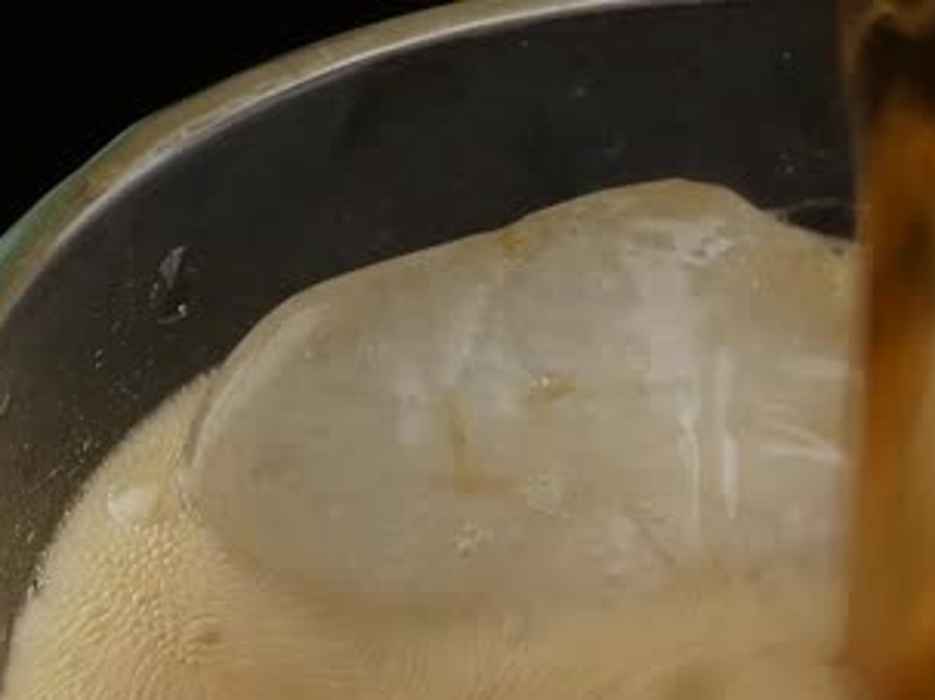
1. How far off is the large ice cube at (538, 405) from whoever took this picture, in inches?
10.3 in
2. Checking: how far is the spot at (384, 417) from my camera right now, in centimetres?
26.1 cm
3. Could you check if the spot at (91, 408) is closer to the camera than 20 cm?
no
